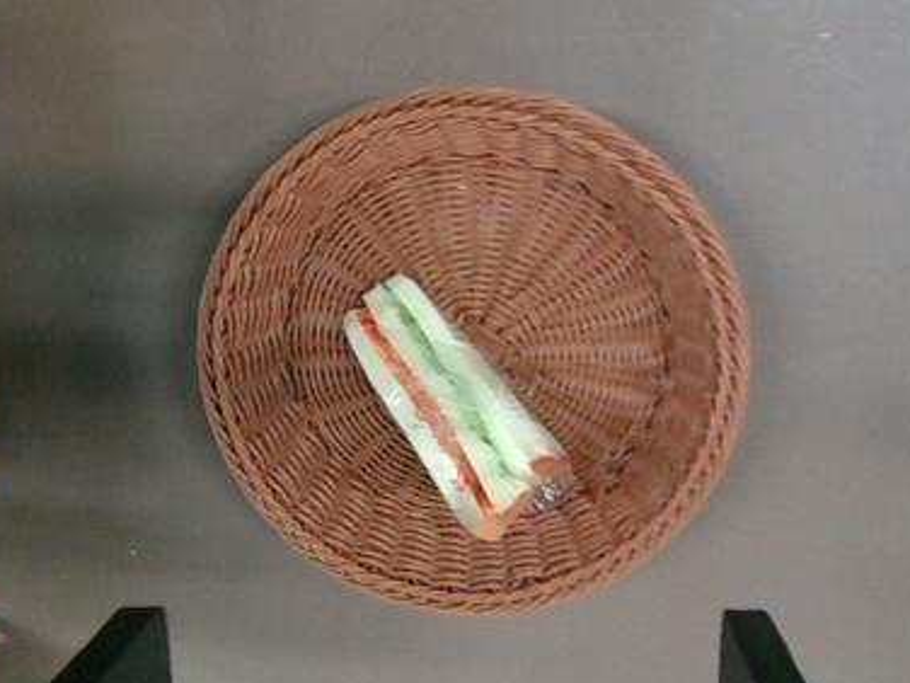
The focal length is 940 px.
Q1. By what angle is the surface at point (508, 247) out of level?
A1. 3 deg.

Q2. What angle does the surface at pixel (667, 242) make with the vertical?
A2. 28 deg.

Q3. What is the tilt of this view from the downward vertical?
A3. 17 deg.

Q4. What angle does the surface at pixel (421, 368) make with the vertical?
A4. 48 deg.

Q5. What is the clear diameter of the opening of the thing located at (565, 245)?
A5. 0.275 meters.

